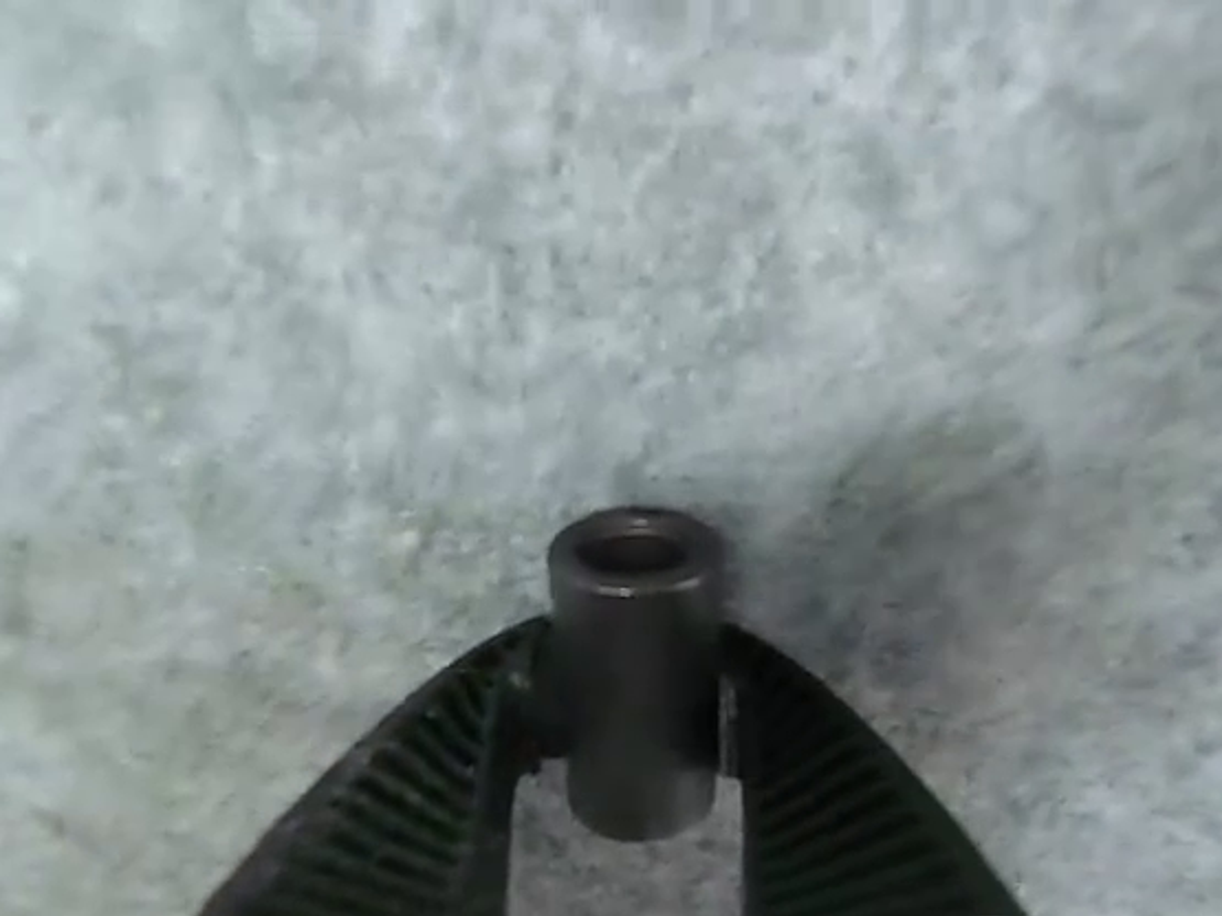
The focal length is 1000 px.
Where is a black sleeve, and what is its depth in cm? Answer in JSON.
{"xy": [635, 729], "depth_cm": 11.2}
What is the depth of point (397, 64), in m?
0.09
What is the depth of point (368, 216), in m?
0.10
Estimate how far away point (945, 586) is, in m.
0.12
